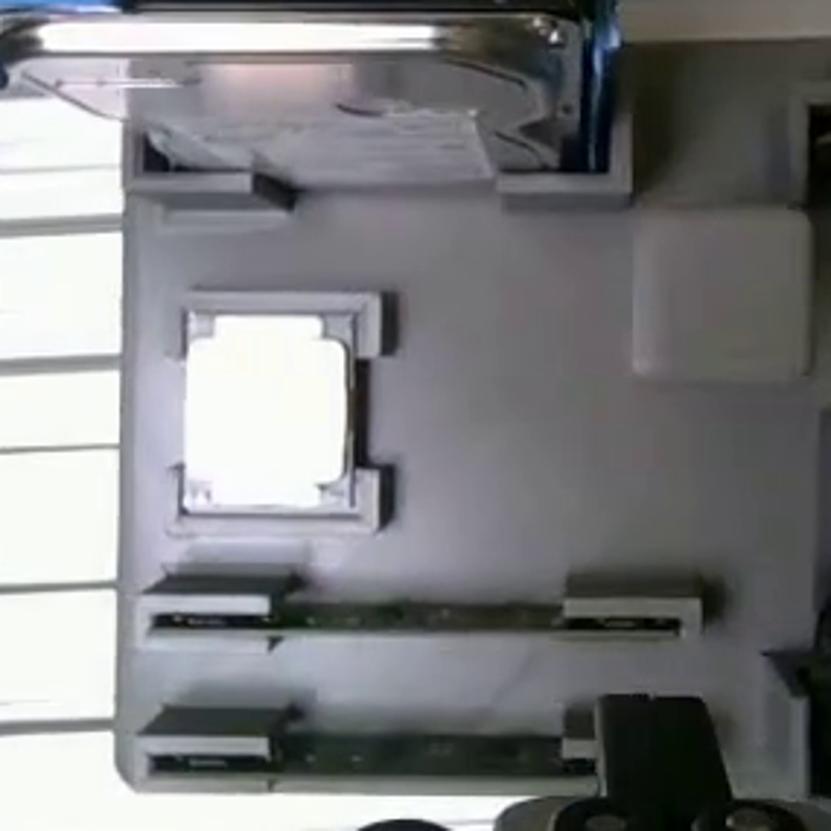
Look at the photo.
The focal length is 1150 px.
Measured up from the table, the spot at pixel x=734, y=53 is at 0.00 m.
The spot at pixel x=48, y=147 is 0.00 m above the table.
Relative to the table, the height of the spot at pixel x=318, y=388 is 0.02 m.
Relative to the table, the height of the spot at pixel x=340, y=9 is 0.16 m.
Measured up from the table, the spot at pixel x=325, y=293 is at 0.02 m.
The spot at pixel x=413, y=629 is 0.02 m above the table.
